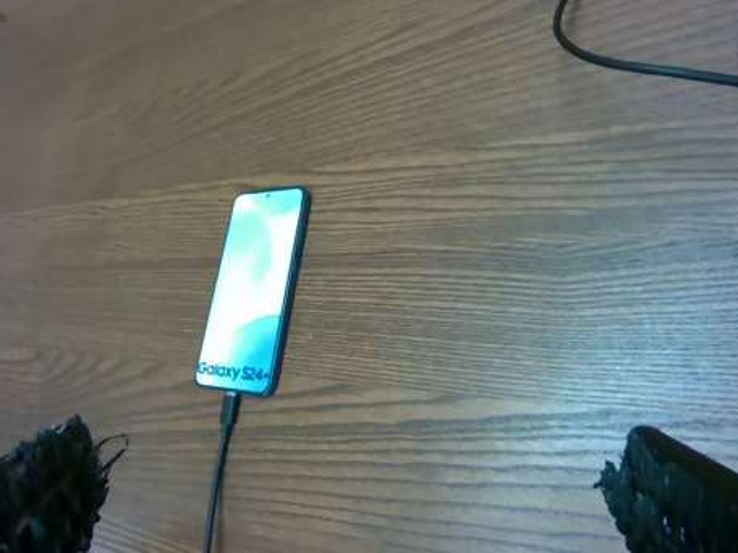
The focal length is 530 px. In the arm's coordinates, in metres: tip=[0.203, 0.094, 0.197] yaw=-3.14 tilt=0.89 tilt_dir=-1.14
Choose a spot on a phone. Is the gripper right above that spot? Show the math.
Phone: pixel (250, 311)
Where the gripper would land: (556, 455)
Offset right in the picture ≈ -0.209 m
Offset up in the picture ≈ 0.100 m
Picture right, in the arm's axes = (cos(yaw), sin(yaw)) = (cos(-3.14), sin(-3.14)) = (-1.000, -0.002)
Picture up, in the arm's axes = (-sin(yaw), cos(yaw)) = (0.002, -1.000)
Move = offset right × picture right + offset up × picture up = -0.209 × (-1.000, -0.002) + 0.100 × (0.002, -1.000) = (0.209, -0.100) m
Goal = tip + move = (0.203, 0.094) + (0.209, -0.100) = (0.412, -0.006) m
Distance to move = √(0.209² + (-0.100)²) = 0.232 m
Lined up (within 0.02 m)? 0.232 ≥ 0.02, so no
